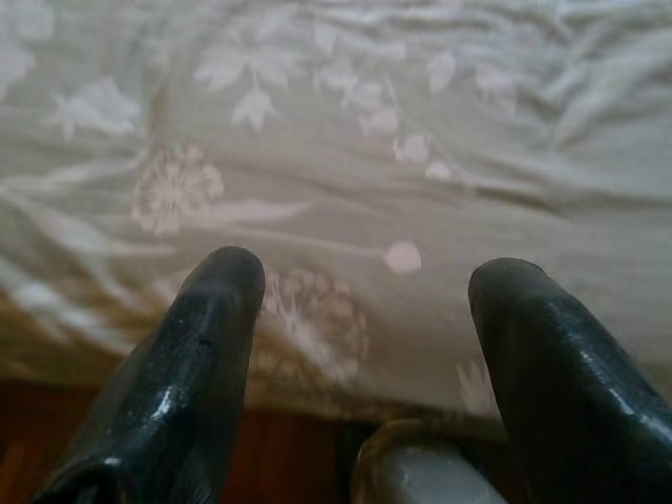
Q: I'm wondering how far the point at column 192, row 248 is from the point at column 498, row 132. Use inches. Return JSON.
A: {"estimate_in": 8.5}
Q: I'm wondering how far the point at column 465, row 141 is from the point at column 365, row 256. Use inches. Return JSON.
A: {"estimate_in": 4.3}
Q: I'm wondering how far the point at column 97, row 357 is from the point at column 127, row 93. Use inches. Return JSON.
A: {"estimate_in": 6.8}
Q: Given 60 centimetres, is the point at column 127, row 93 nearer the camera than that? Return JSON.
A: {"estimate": true}
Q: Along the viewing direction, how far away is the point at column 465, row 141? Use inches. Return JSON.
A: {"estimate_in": 11.1}
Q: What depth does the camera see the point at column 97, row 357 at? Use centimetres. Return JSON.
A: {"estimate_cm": 26.9}
